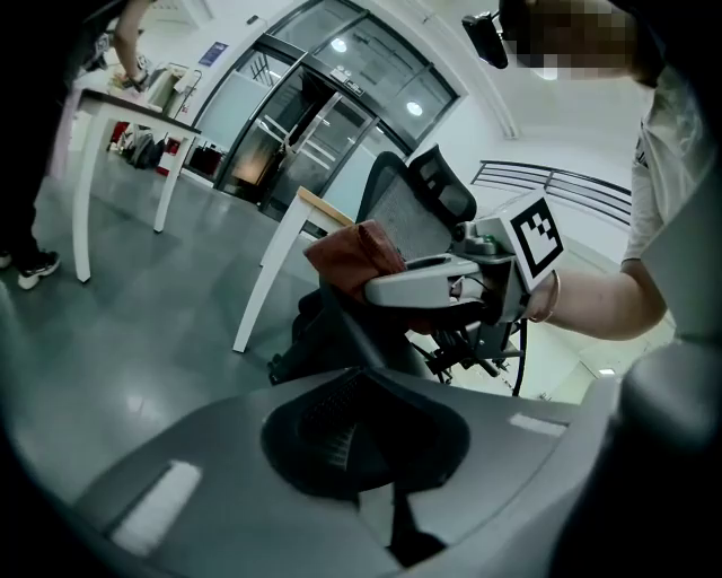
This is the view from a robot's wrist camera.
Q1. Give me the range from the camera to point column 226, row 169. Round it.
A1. Approximately 192 centimetres.

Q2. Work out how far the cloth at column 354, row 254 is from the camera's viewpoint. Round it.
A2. Roughly 16 centimetres.

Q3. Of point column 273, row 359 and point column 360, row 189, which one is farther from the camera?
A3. Point column 360, row 189, by depth.

